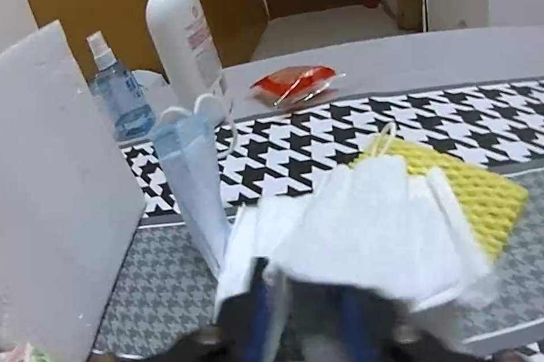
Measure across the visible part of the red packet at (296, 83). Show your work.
Physical size ≈ 7.6 cm
Endpoints: (261, 93), (336, 72)
Size in pixels = √((336 - 261)² + (93 - 72)²) = 78 px
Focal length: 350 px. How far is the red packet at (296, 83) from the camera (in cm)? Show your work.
Distance from the camera = focal length × physical size / size in pixels = 350 × 7.6 / 78 = 34.1 cm
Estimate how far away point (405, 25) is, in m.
2.55
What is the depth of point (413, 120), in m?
0.28
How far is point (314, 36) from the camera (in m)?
2.82
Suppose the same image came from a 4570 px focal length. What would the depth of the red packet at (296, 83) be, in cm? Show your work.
Distance from the camera = focal length × physical size / size in pixels = 4570 × 7.6 / 78 = 445.3 cm
